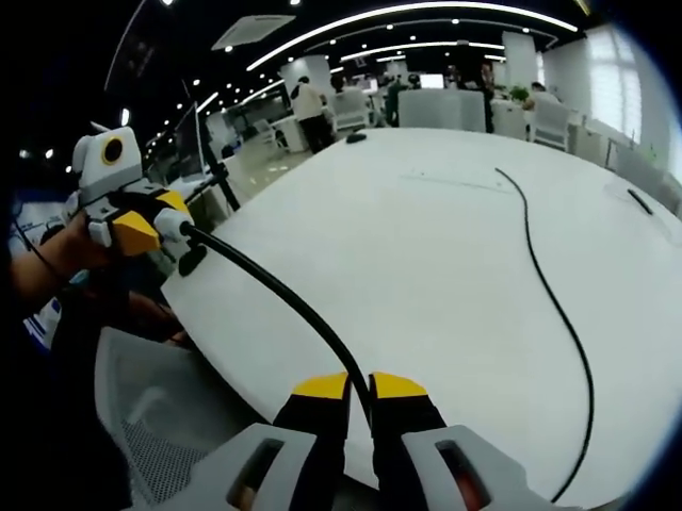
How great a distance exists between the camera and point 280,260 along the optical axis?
40.3 centimetres

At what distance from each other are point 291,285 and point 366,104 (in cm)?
314.8

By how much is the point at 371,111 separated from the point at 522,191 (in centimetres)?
301.3

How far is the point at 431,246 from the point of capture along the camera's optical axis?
34.5 cm

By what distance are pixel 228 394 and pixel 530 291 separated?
445mm

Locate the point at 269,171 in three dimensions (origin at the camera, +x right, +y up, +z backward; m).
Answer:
(-1.414, 1.607, -3.486)

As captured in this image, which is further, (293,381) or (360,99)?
(360,99)

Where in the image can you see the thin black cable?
[257,273]

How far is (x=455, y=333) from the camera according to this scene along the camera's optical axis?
234 mm

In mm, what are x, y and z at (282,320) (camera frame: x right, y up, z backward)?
(-96, -80, -303)

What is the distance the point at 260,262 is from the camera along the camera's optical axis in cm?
41.4

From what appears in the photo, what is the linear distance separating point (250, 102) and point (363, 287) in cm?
648.4

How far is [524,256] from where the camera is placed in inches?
11.07

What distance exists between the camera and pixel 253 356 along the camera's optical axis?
0.884 ft

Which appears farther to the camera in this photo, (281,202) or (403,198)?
(281,202)

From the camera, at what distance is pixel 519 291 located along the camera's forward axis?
24.5cm

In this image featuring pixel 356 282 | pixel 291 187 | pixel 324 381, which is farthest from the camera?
pixel 291 187

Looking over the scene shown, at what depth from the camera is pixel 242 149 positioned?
4.621m
